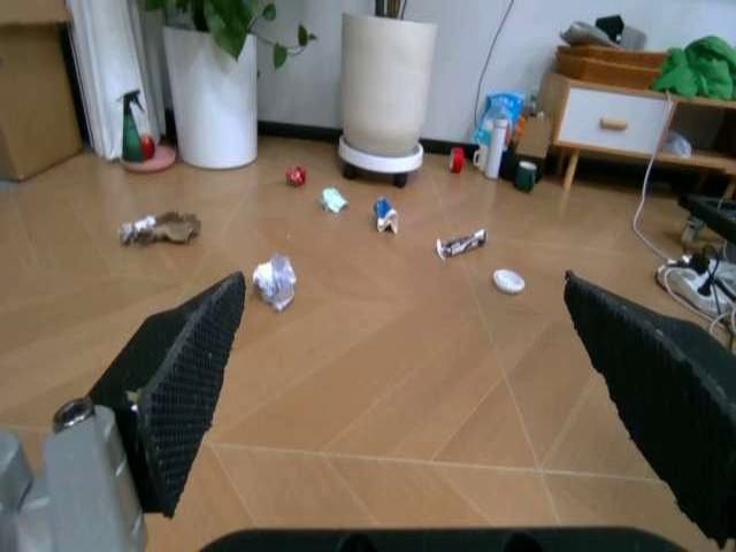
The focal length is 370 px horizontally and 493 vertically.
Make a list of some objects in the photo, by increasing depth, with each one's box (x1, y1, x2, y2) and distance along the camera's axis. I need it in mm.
crumpled snack wrapper: [253, 254, 297, 312]; 920 mm
white round lid: [493, 269, 526, 294]; 1098 mm
crumpled snack wrapper: [118, 212, 201, 245]; 1102 mm
white power strip: [656, 256, 736, 335]; 1128 mm
crumpled snack wrapper: [436, 228, 486, 261]; 1209 mm
crumpled snack wrapper: [374, 197, 399, 233]; 1279 mm
crumpled white paper: [322, 187, 348, 213]; 1386 mm
white plant pot: [342, 14, 437, 156]; 1419 mm
green spray bottle: [122, 90, 145, 162]; 1453 mm
white plant pot: [163, 26, 258, 169]; 1466 mm
crumpled snack wrapper: [285, 166, 307, 187]; 1507 mm
green cloth: [652, 36, 736, 100]; 1648 mm
wooden cabinet: [540, 74, 736, 189]; 1683 mm
white bottle: [484, 118, 509, 179]; 1755 mm

